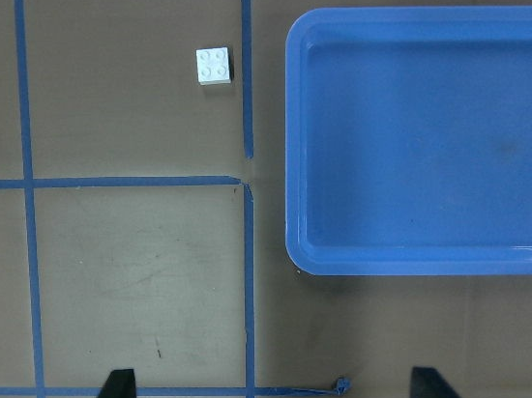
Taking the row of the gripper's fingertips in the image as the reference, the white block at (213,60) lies above it.
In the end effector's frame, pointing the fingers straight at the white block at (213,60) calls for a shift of 0.04 m left and 0.18 m up.
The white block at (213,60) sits 0.38 m from the gripper's fingertips.
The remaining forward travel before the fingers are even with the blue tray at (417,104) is 0.33 m.
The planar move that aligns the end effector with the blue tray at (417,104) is 0.17 m right and 0.13 m up.
